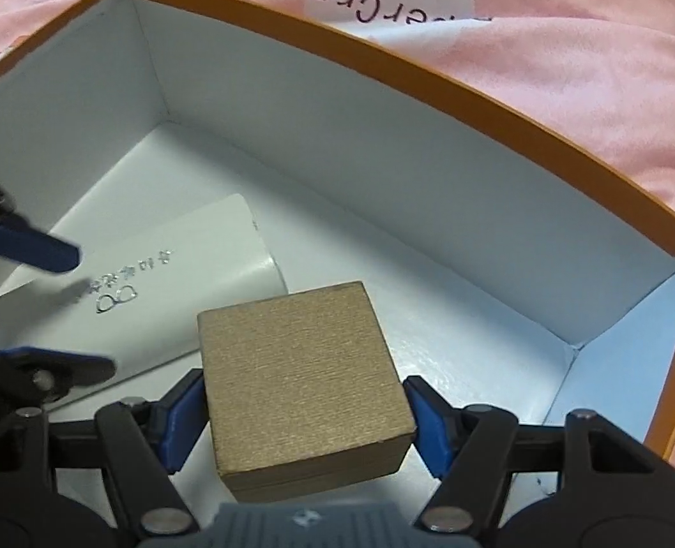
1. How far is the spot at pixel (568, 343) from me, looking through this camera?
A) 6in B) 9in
B) 9in
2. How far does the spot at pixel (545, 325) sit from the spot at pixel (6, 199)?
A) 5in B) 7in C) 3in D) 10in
D) 10in
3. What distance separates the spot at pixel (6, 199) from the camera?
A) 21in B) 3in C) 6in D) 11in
C) 6in
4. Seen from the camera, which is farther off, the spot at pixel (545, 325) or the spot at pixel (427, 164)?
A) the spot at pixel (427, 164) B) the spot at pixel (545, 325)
B) the spot at pixel (545, 325)
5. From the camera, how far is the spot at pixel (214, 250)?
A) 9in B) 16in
A) 9in
